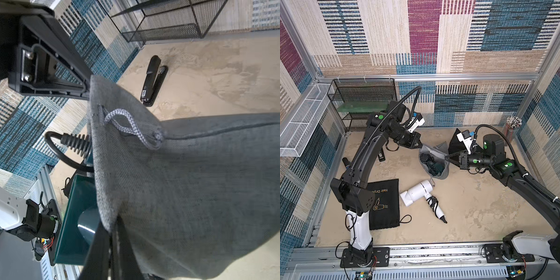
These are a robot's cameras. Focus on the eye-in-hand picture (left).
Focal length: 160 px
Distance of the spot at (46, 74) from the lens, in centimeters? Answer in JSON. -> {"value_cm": 14.7}
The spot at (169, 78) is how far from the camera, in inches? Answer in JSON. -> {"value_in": 21.6}
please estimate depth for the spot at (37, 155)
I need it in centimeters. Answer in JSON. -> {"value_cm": 67.5}
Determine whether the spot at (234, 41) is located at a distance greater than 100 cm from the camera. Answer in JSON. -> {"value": false}
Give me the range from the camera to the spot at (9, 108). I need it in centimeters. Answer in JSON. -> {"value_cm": 53.3}
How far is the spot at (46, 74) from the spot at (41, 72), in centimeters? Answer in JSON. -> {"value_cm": 0.8}
